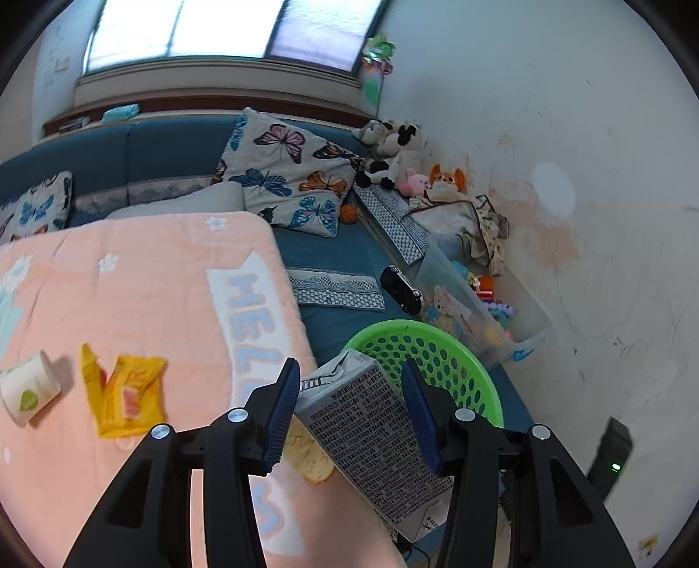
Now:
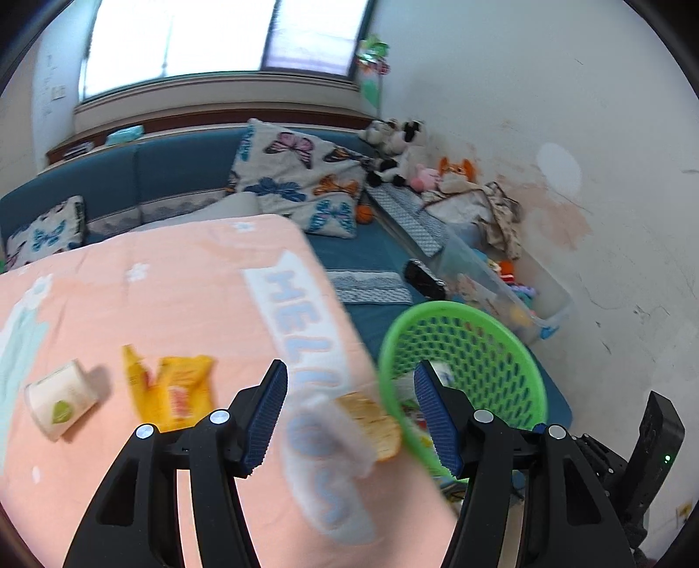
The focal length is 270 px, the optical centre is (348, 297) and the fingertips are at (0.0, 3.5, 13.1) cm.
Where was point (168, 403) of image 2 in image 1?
[121, 402]
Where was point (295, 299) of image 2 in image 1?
[253, 306]
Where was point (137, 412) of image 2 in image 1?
[91, 408]
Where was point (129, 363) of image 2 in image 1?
[86, 362]
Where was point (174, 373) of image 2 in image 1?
[129, 372]
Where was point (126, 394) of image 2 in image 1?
[84, 390]
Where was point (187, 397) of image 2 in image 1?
[137, 398]
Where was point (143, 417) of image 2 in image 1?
[96, 414]
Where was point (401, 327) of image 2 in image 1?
[360, 343]
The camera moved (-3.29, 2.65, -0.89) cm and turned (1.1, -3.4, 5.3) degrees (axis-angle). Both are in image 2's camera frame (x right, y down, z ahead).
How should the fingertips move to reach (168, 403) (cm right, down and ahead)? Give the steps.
Match in image 1: (121, 402)
Lens distortion: too large to triangulate
Depth ≈ 19.1 cm
Right of the camera ≈ -16.5 cm
Down from the camera ≈ 9.7 cm
From the fingertips = (right, down, depth) − fingertips = (-16.5, 9.7, 19.1) − (0.0, 3.5, 13.1) = (-16.5, 6.2, 6.0) cm
Would the fingertips close on that exact spot? no
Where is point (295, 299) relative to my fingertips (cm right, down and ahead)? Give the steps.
Match in image 1: (253, 306)
Lens distortion: too large to triangulate
Depth ≈ 36.1 cm
Right of the camera ≈ -7.2 cm
Down from the camera ≈ 0.4 cm
From the fingertips = (right, down, depth) − fingertips = (-7.2, 0.4, 36.1) − (0.0, 3.5, 13.1) = (-7.2, -3.1, 23.0) cm
Would the fingertips close on that exact spot? no
